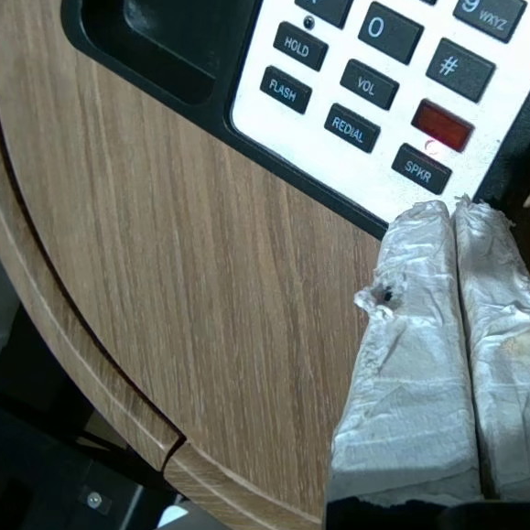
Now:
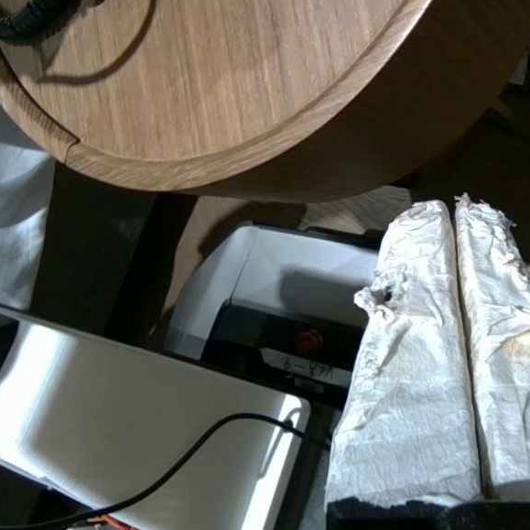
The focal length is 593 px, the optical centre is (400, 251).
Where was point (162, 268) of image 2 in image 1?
hidden
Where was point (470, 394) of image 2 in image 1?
on the gripper
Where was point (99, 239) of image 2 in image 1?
hidden
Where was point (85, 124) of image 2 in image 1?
[190, 413]
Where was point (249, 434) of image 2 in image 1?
out of view
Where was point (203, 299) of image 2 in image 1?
hidden
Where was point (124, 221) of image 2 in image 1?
hidden
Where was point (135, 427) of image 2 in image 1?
out of view
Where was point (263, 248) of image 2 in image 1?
hidden
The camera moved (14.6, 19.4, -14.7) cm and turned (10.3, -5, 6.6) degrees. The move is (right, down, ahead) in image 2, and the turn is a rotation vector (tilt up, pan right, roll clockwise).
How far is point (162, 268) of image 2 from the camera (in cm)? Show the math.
In image 1: hidden, so can't triangulate
Depth ≈ 106.7 cm
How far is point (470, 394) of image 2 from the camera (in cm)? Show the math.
In image 1: it moves with the camera, so can't triangulate
Depth ≈ 7.9 cm
